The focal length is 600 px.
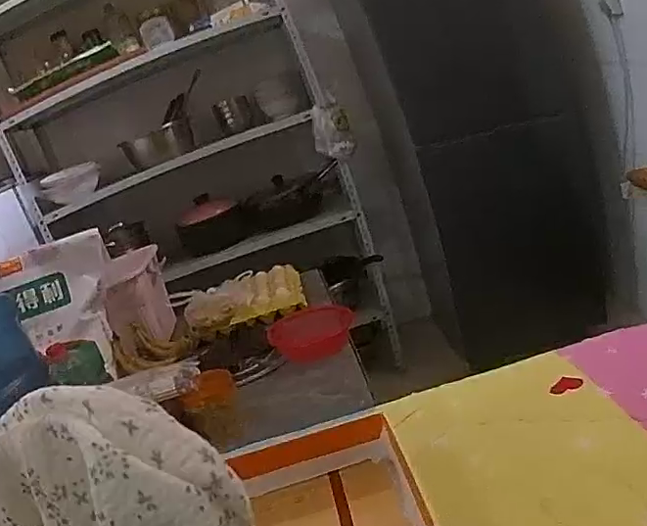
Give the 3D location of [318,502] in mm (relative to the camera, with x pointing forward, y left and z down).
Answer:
(300, 0, 125)

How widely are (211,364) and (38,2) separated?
4.638 feet

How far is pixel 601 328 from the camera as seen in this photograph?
2002 millimetres

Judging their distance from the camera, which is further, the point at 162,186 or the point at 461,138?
the point at 162,186

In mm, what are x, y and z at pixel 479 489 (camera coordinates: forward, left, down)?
(284, -83, 109)

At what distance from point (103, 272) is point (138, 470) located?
1.325 metres

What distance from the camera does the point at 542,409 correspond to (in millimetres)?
332

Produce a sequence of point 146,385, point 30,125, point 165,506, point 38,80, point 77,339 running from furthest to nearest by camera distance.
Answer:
point 30,125 → point 38,80 → point 77,339 → point 146,385 → point 165,506

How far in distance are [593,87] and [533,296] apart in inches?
29.93

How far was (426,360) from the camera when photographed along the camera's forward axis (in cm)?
210.6

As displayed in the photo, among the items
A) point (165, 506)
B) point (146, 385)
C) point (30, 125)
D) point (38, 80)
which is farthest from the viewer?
point (30, 125)

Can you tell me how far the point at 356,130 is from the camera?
2207 millimetres

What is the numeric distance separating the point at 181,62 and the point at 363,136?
701 mm

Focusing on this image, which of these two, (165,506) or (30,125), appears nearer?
(165,506)

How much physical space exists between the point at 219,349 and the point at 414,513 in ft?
3.646

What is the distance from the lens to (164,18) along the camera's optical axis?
198.6 centimetres

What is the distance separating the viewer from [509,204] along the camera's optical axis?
183.4cm

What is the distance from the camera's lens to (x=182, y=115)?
6.804ft

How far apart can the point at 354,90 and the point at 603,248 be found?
1.028 metres

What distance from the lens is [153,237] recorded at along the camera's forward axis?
84.21 inches

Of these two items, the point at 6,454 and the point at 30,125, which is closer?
the point at 6,454

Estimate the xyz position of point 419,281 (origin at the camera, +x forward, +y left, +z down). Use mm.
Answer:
(2378, -380, 62)

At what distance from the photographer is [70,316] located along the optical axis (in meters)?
1.276
